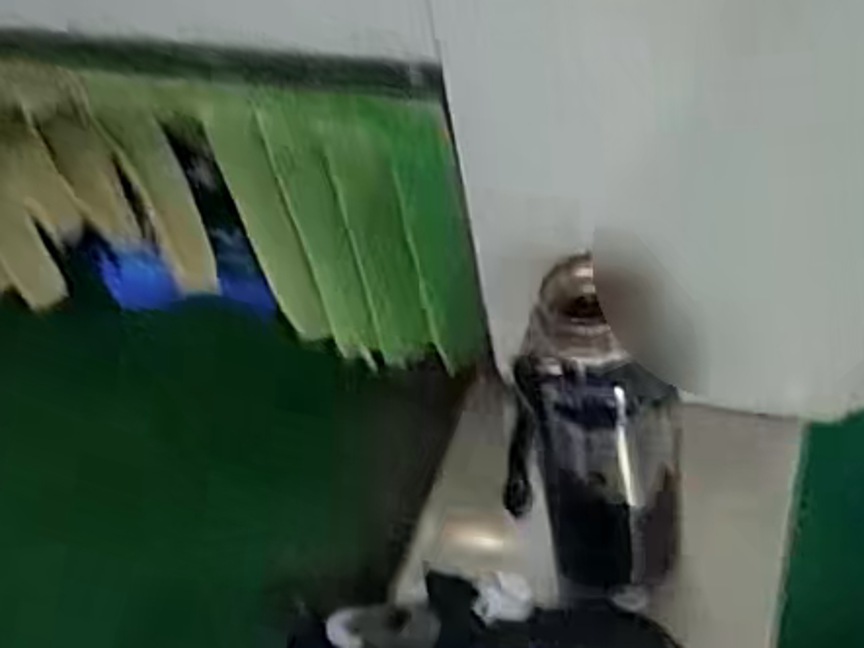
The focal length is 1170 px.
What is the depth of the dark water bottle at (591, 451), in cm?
65.1
